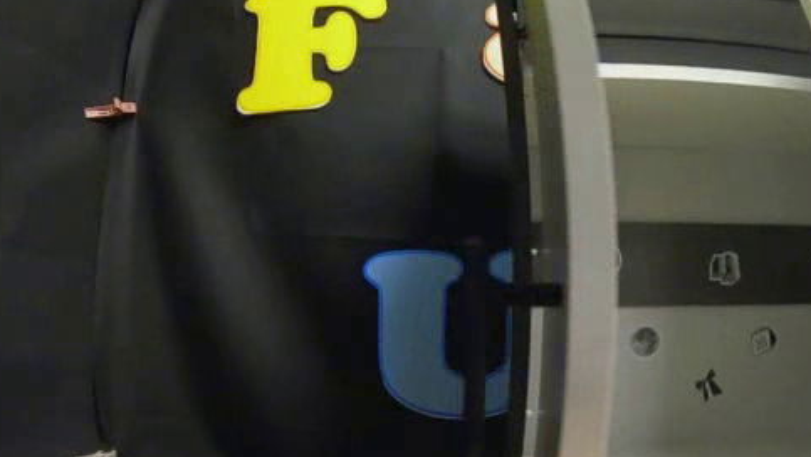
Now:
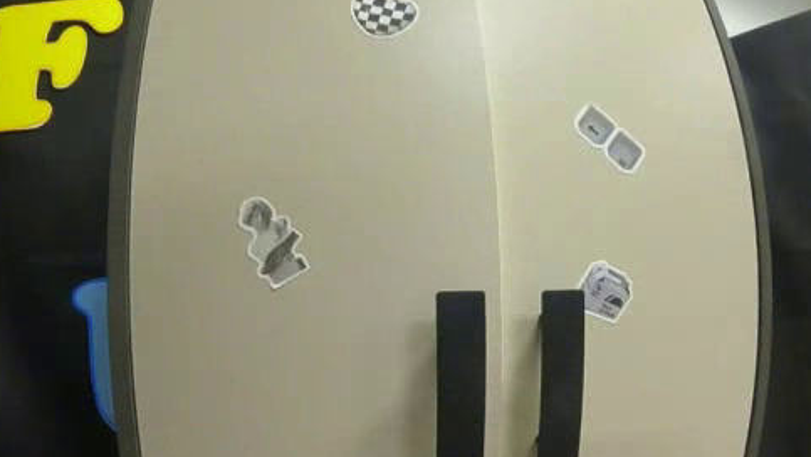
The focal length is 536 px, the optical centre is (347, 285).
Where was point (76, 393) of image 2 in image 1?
[361, 365]
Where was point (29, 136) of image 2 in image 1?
[311, 116]
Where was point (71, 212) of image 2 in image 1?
[362, 190]
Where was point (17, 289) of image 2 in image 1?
[306, 263]
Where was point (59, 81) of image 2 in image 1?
[335, 64]
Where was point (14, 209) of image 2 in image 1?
[301, 186]
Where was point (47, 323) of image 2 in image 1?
[337, 296]
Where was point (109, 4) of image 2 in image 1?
out of view
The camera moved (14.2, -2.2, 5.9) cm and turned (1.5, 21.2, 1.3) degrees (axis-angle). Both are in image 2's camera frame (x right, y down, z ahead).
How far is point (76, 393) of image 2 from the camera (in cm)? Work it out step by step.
In image 1: (361, 365)
Lens distortion: too large to triangulate
Estimated depth ≈ 77.3 cm
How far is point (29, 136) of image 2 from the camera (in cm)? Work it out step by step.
In image 1: (311, 116)
Lens distortion: too large to triangulate
Estimated depth ≈ 75.5 cm
